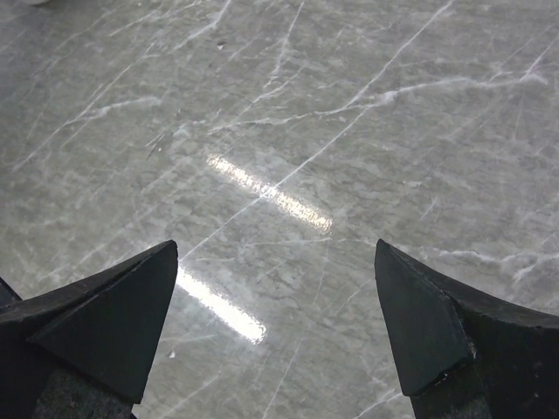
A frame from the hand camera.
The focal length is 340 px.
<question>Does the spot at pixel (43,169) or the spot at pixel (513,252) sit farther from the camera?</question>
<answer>the spot at pixel (43,169)</answer>
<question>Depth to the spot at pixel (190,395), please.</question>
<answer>about 34.7 centimeters</answer>
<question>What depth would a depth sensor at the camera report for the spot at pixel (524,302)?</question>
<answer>about 29.3 centimeters</answer>
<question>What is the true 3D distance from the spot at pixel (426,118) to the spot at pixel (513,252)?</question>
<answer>about 15.4 centimeters</answer>
